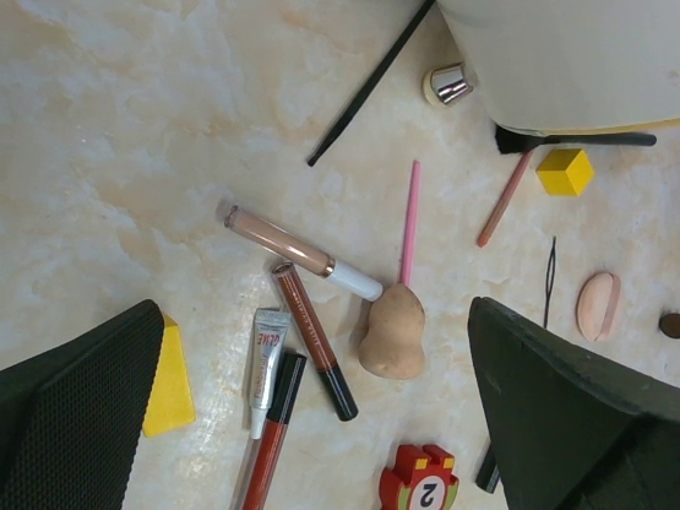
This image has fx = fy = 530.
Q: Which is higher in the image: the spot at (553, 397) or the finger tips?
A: The finger tips.
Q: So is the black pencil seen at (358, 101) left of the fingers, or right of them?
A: Right.
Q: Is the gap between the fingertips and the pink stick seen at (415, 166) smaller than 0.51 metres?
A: yes
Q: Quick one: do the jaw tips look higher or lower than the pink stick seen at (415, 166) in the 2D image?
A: Lower.
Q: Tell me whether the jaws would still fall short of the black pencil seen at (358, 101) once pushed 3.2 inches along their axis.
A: yes
